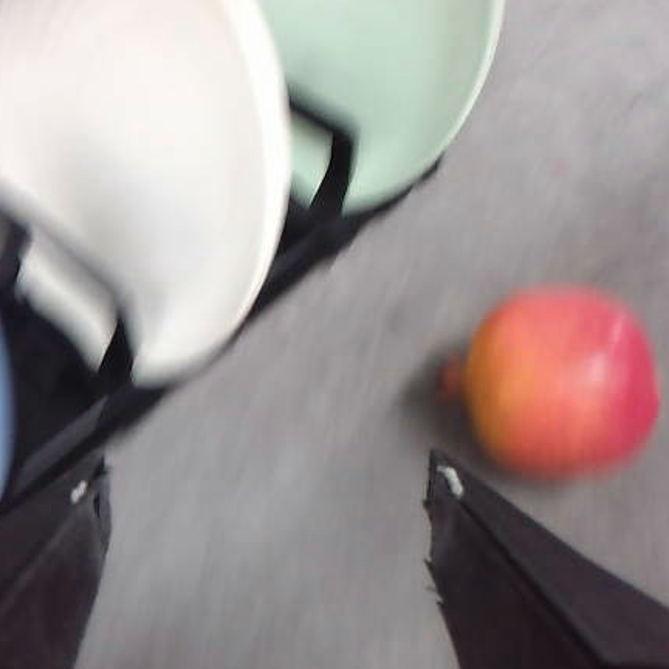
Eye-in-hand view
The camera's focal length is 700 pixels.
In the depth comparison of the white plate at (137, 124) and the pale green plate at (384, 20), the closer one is the white plate.
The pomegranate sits 28.7 centimetres from the camera.
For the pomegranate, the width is 8.4 centimetres.
